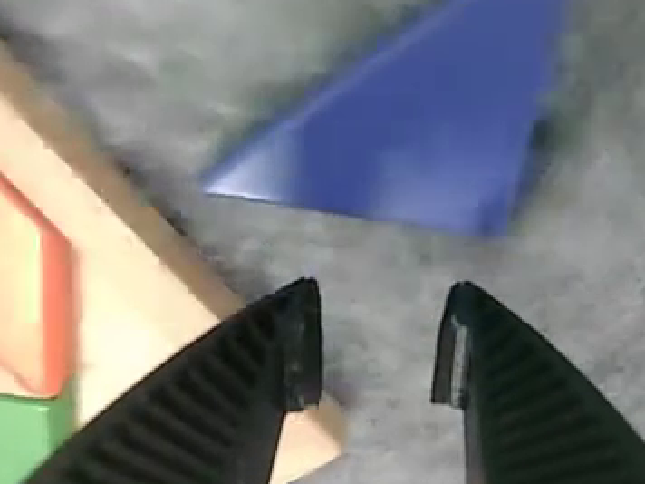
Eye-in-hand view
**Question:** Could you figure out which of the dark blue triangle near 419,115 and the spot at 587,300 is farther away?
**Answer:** The spot at 587,300

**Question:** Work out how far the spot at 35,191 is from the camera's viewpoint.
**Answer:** Approximately 5.0 inches

